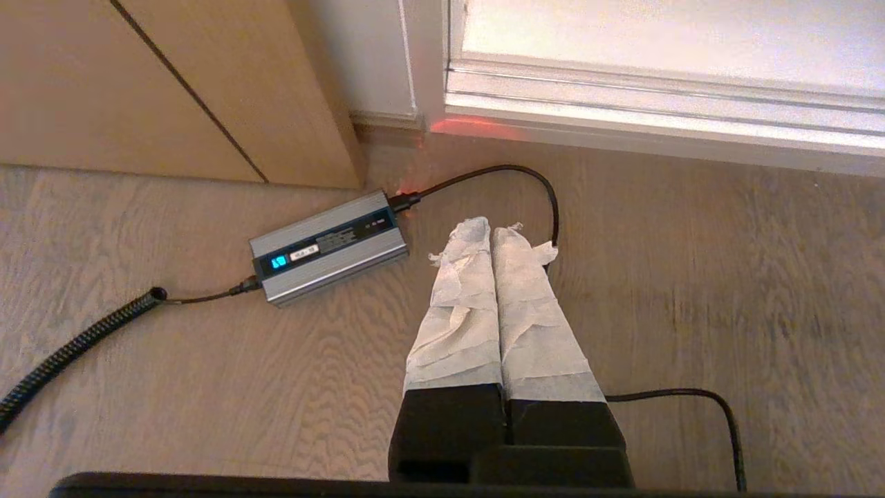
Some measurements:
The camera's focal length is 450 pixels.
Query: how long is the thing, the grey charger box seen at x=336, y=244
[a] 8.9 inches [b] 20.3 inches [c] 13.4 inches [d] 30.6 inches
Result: a
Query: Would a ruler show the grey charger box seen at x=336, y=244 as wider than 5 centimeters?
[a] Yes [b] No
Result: a
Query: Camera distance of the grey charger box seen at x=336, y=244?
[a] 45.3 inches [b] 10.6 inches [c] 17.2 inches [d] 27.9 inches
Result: d
